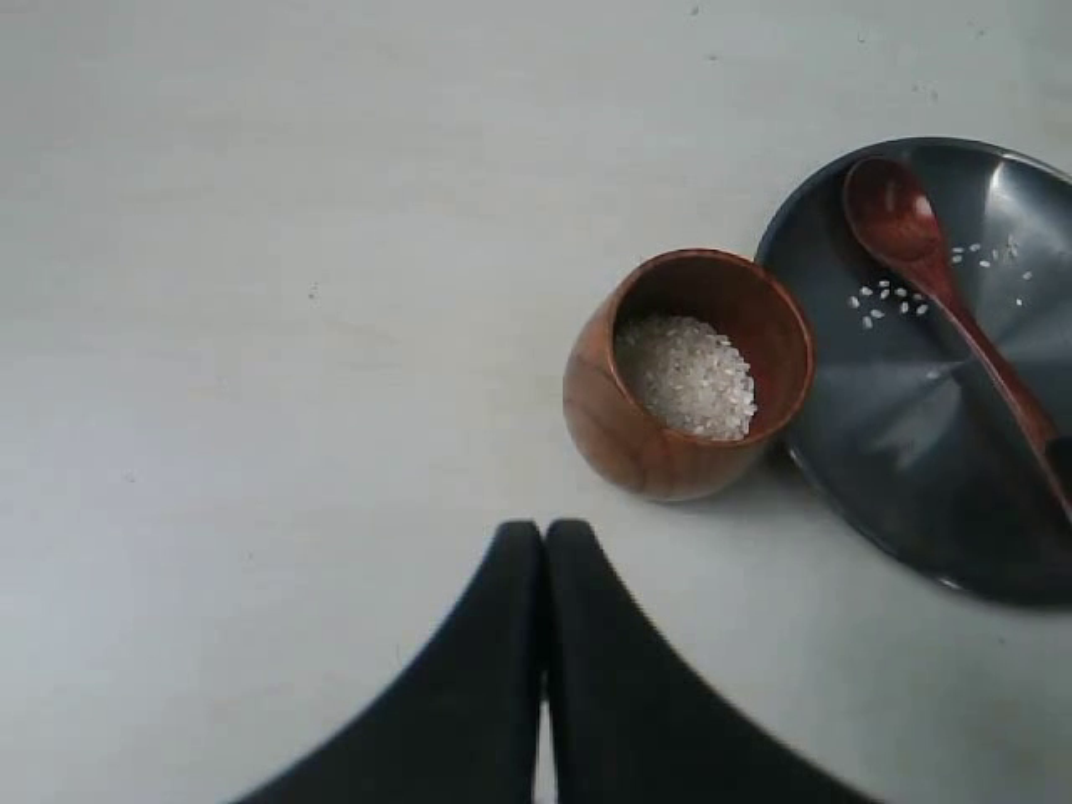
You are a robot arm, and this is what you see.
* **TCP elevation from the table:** 18 cm.
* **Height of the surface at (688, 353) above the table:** 4 cm.
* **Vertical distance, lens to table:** 30 cm.
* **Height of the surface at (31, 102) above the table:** 0 cm.
